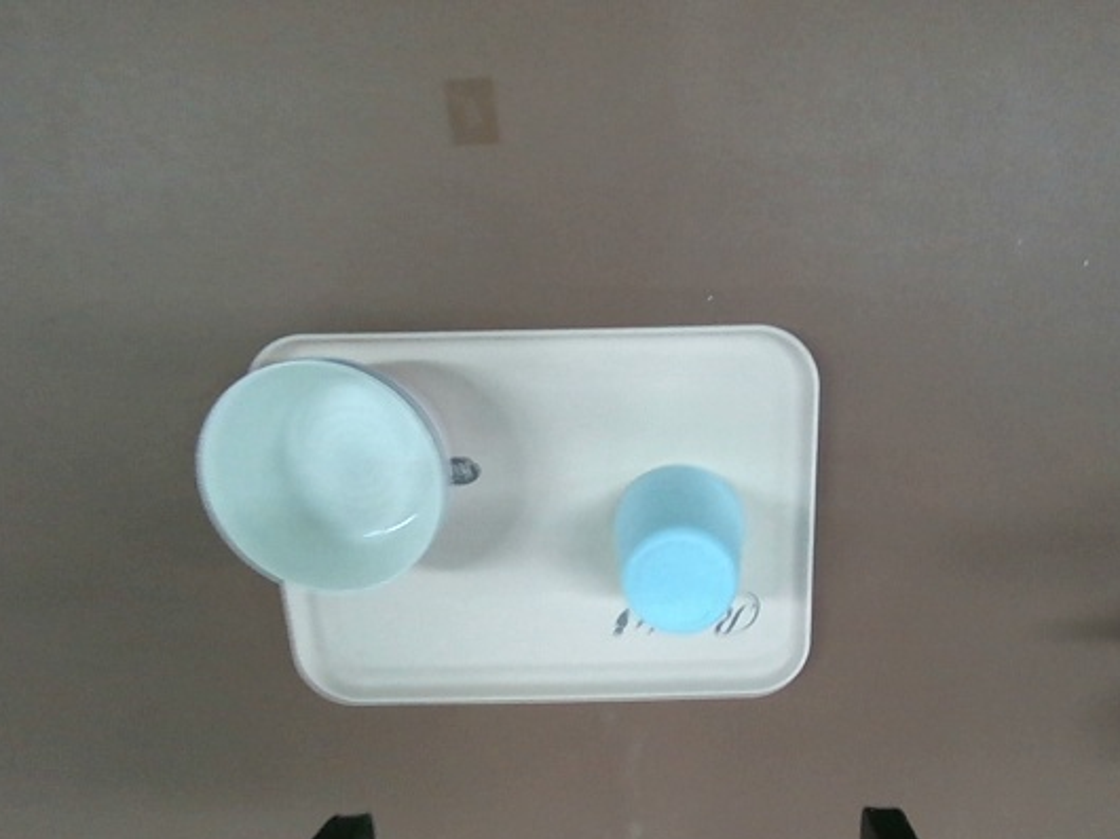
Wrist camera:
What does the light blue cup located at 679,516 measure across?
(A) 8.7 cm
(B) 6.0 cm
(B)

